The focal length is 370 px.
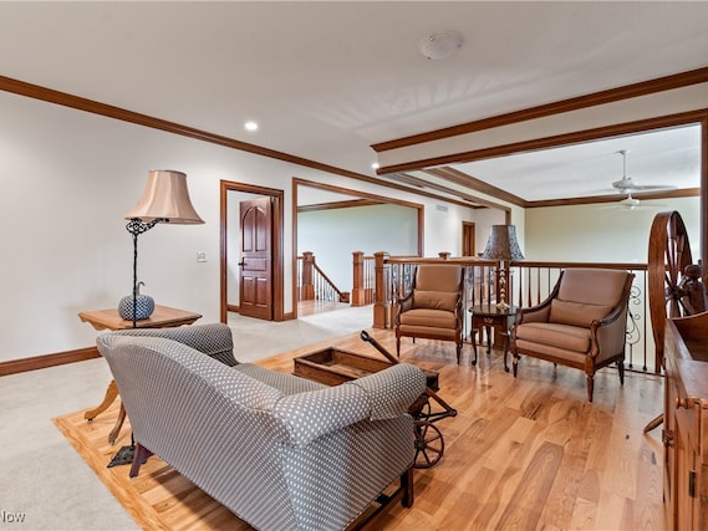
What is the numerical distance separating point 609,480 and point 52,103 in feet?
16.1

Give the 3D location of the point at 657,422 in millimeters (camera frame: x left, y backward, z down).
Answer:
(-1781, -2171, 920)

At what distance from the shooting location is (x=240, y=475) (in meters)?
1.24

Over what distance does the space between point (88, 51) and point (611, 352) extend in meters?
4.50

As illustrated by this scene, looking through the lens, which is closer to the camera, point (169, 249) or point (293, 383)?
point (293, 383)

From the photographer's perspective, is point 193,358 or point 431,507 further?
point 431,507

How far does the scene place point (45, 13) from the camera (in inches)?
88.0

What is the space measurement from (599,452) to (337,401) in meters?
1.80

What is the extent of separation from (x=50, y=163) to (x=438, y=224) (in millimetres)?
7494

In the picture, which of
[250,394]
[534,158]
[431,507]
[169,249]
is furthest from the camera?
[534,158]

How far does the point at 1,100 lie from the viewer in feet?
10.1

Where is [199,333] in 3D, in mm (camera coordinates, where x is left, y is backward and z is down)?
(856, -2049, 380)

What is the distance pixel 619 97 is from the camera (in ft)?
10.6

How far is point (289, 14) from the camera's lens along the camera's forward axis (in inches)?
86.7

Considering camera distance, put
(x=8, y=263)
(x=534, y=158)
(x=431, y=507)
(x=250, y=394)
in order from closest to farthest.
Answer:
1. (x=250, y=394)
2. (x=431, y=507)
3. (x=8, y=263)
4. (x=534, y=158)

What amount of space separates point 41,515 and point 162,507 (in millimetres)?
486

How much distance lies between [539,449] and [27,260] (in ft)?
13.7

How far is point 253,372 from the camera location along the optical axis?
82.7 inches

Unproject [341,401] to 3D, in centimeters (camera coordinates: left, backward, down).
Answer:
(4, -110, 40)

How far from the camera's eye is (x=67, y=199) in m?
3.42

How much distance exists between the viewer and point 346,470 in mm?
1231

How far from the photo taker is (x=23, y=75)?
9.84 feet

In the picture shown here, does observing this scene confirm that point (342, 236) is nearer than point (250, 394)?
No
